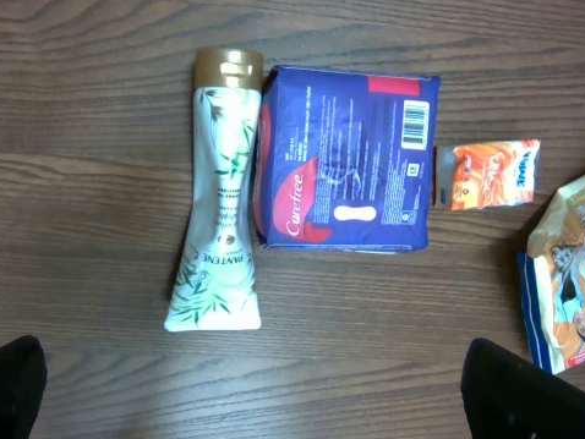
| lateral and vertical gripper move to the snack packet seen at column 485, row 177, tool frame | Right 18.5 centimetres, down 3.4 centimetres. |
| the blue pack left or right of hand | Right. |
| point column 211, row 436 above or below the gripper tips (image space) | Below. |
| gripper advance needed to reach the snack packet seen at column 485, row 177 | 22.1 centimetres. |
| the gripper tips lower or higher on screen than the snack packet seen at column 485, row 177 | Lower. |
